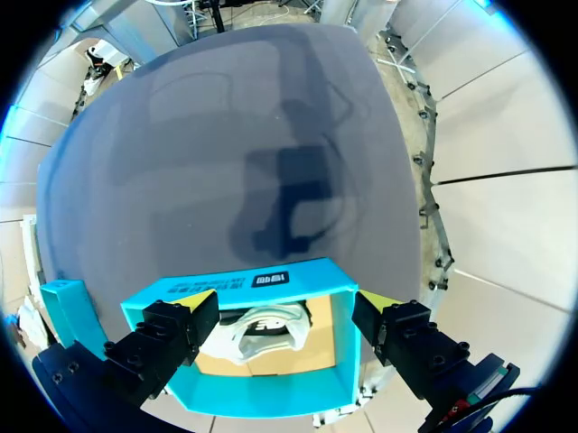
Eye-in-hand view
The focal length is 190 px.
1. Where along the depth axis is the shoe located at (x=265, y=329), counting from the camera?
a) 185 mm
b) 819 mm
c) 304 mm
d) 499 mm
c)
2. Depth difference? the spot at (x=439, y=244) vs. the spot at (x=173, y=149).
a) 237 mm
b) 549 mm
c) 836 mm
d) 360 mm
c)
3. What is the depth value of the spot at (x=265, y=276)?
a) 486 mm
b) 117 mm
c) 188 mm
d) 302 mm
d)
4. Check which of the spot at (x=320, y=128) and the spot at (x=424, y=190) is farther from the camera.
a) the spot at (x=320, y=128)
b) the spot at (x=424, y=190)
b)
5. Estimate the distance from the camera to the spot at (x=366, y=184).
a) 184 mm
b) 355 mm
b)
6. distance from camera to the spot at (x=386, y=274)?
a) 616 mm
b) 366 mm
b)
